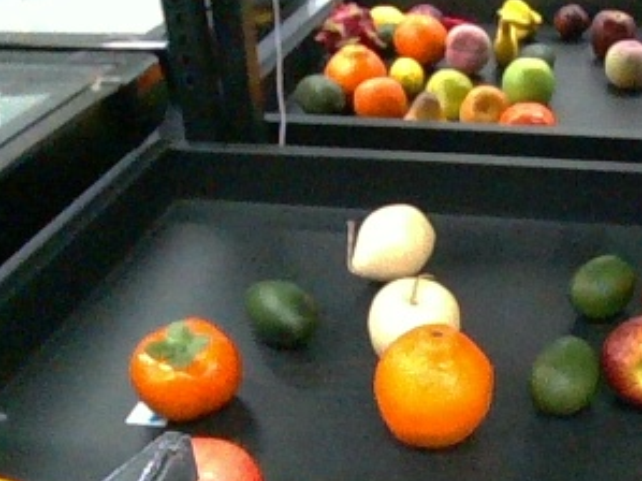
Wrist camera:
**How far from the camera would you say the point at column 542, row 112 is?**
Somewhere near 128.3 centimetres.

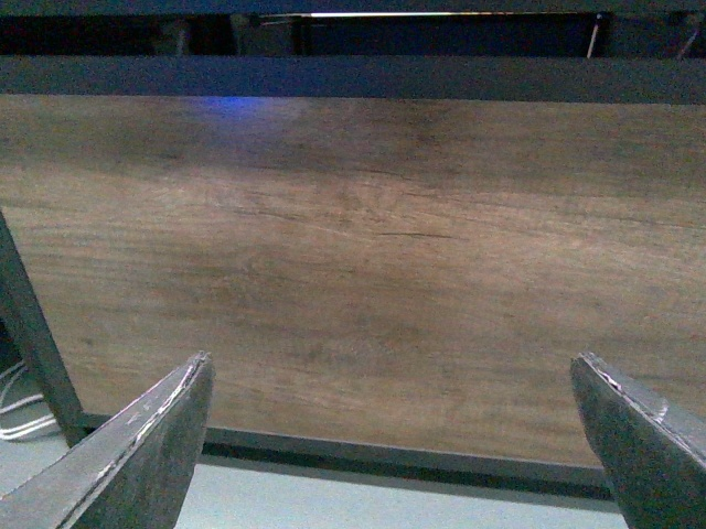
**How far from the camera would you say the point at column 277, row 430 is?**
Somewhere near 57.8 centimetres.

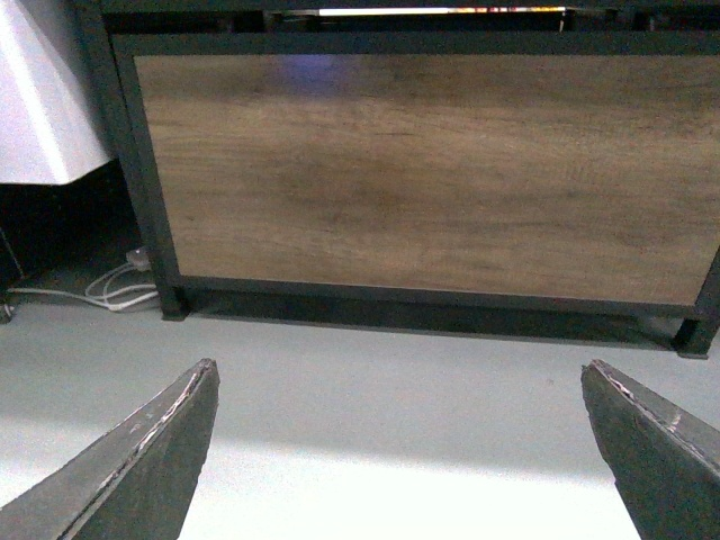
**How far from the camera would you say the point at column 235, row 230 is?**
Somewhere near 82.5 centimetres.

